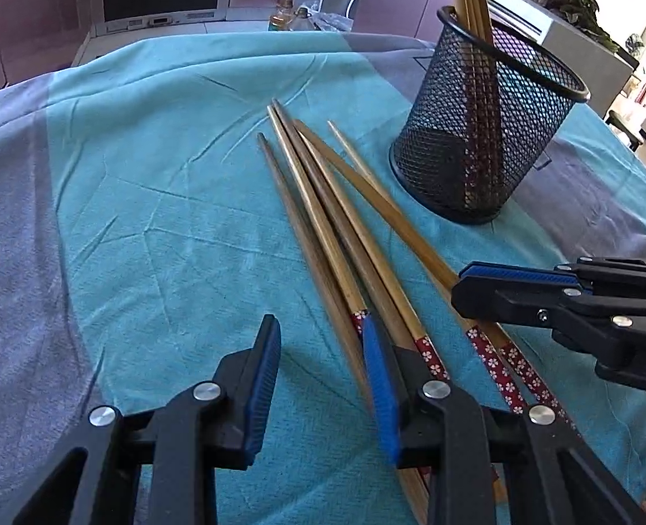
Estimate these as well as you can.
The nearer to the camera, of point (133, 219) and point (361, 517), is point (361, 517).
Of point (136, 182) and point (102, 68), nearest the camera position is point (136, 182).
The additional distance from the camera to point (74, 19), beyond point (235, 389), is 109 cm.
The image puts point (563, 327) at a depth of 10 cm.
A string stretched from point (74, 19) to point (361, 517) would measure 214 cm.
